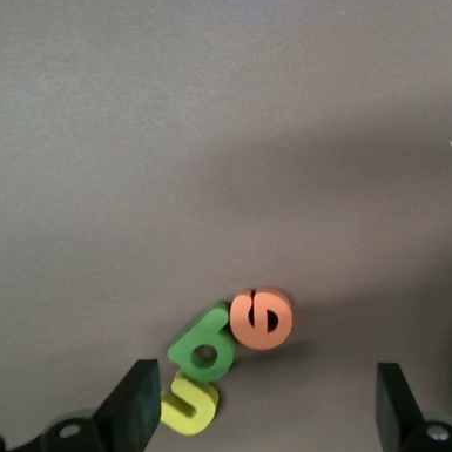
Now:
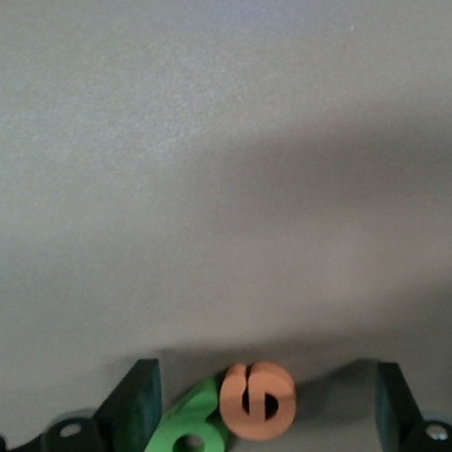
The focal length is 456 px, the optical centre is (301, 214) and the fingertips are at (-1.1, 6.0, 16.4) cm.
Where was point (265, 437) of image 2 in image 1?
[268, 346]
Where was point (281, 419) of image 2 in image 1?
[280, 331]
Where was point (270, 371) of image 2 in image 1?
[271, 292]
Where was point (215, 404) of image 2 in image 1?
[226, 319]
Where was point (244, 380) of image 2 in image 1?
[250, 300]
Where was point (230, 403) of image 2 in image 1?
[239, 318]
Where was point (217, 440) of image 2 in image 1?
[227, 350]
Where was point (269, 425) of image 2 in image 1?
[271, 336]
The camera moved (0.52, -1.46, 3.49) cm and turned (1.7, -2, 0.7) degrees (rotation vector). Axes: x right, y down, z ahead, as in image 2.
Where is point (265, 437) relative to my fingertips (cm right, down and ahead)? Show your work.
Match in image 1: (268, 346)
Lens distortion: small
With the camera's turn undone = (268, 346) rotated by (-1.7, 2, -0.7) degrees = (285, 361)
Disparity in y = 361 − 437 = -76 px
Pixels from centre = 361 − 214 = 147 px
Depth = (focal length × move down − pixels from centre × move ahead) ÷ disparity = (456 × (-1.46) − 147 × 3.49) ÷ (-76) = (-665.76 − 513.03) ÷ (-76) = -1178.79 ÷ (-76) = 15.5 cm
Right of the camera = (x − centre x) × depth ÷ focal length = (265 − 301) × 15.5 ÷ 456 = -1.2 cm
Down from the camera = (y − centre y) × depth ÷ focal length = (437 − 214) × 15.5 ÷ 456 = 7.6 cm
Offset = (right, down, depth) − fingertips = (-1.2, 7.6, 15.5) − (-1.1, 6.0, 16.4) = (-0.1, 1.6, -0.9) cm
Would closing now pinch that exact spot? maybe
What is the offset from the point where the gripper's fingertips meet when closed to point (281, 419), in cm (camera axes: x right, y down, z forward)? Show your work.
Match in image 1: (280, 331)
Lens distortion: small
With the camera's turn undone = (280, 331) rotated by (-1.7, 2, -0.7) degrees = (297, 346)
Disparity in y = 346 − 419 = -73 px
Pixels from centre = 346 − 214 = 132 px
Depth = (focal length × move down − pixels from centre × move ahead) ÷ disparity = (456 × (-1.46) − 132 × 3.49) ÷ (-73) = (-665.76 − 460.68) ÷ (-73) = -1126.44 ÷ (-73) = 15.4 cm
Right of the camera = (x − centre x) × depth ÷ focal length = (281 − 301) × 15.4 ÷ 456 = -0.7 cm
Down from the camera = (y − centre y) × depth ÷ focal length = (419 − 214) × 15.4 ÷ 456 = 6.9 cm
Offset = (right, down, depth) − fingertips = (-0.7, 6.9, 15.4) − (-1.1, 6.0, 16.4) = (0.4, 0.9, -1.0) cm
Would closing now pinch that exact spot? yes
